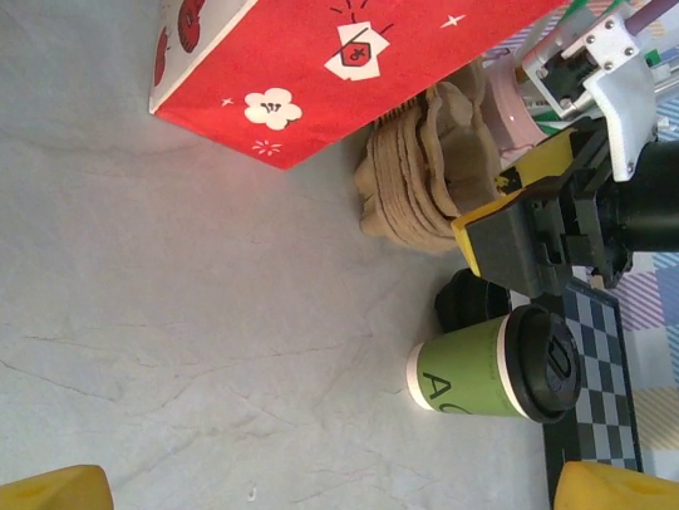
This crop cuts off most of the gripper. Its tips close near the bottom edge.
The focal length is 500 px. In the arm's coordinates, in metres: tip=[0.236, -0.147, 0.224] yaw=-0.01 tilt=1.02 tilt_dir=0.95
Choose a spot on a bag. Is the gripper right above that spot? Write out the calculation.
Bag: at (335, 63)
Spot straight below the gripper: (40, 475)
Gap right in the picture ≈ 0.082 m
Gap up in the picture ≈ 0.214 m
Picture right, in the arm's axes = (cos(yaw), sin(yaw)) = (cos(-0.01), sin(-0.01)) = (1.000, -0.010)
Picture up, in the arm's axes = (-sin(yaw), cos(yaw)) = (0.010, 1.000)
Move = gap right · picture right + gap up · picture up = 0.082 · (1.000, -0.010) + 0.214 · (0.010, 1.000) = (0.084, 0.213) m
Target = tip + move = (0.236, -0.147) + (0.084, 0.213) = (0.320, 0.066) m
Length of the move = √(0.084² + 0.213²) = 0.229 m
Lined up (within 0.02 m)? 0.229 ≥ 0.02, so no
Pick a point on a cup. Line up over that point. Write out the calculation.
Cup: at (486, 371)
Spot straight below the gripper: (40, 475)
Gap right in the picture ≈ 0.257 m
Gap up in the picture ≈ 0.070 m
Picture right, in the arm's axes = (cos(yaw), sin(yaw)) = (cos(-0.01), sin(-0.01)) = (1.000, -0.010)
Picture up, in the arm's axes = (-sin(yaw), cos(yaw)) = (0.010, 1.000)
Move = gap right · picture right + gap up · picture up = 0.257 · (1.000, -0.010) + 0.070 · (0.010, 1.000) = (0.258, 0.067) m
Target = tip + move = (0.236, -0.147) + (0.258, 0.067) = (0.494, -0.080) m
Length of the move = √(0.258² + 0.067²) = 0.267 m
Lined up to begin with (within 0.02 m)? 0.267 ≥ 0.02, so no
